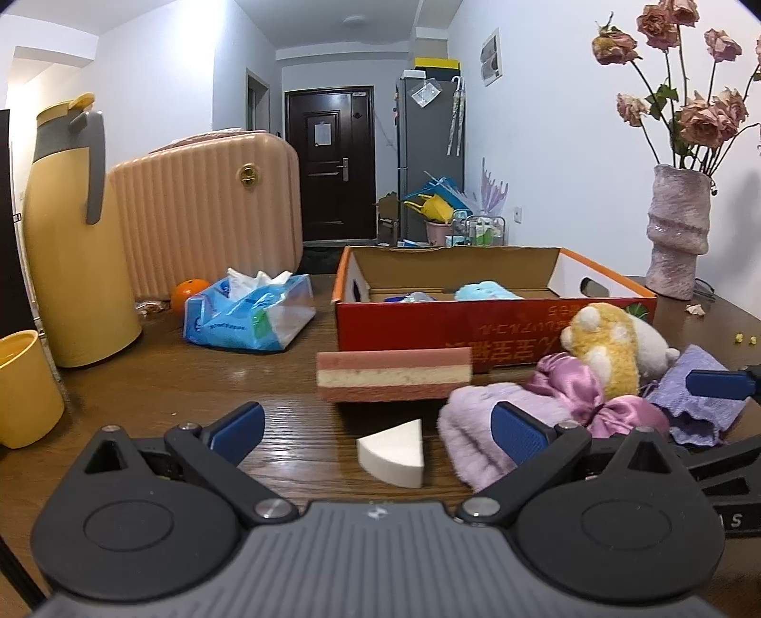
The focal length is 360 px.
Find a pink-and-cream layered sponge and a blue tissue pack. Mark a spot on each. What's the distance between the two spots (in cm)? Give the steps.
Pink-and-cream layered sponge: at (395, 376), depth ≈ 22.0 cm
Blue tissue pack: at (248, 314), depth ≈ 34.8 cm
Difference in the image plane ≈ 15.0 cm
Depth difference = 34.8 - 22.0 = 12.8 cm
Straight-line distance = √(difference in the image plane² + depth difference²) = √(15.0² + 12.8²) = 19.7 cm
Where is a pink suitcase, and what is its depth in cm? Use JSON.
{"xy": [209, 214], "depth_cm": 42.9}
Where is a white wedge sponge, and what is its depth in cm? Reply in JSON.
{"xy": [390, 454], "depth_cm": 19.2}
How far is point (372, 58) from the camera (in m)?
3.69
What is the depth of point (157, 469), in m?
0.08
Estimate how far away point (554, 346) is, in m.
0.30
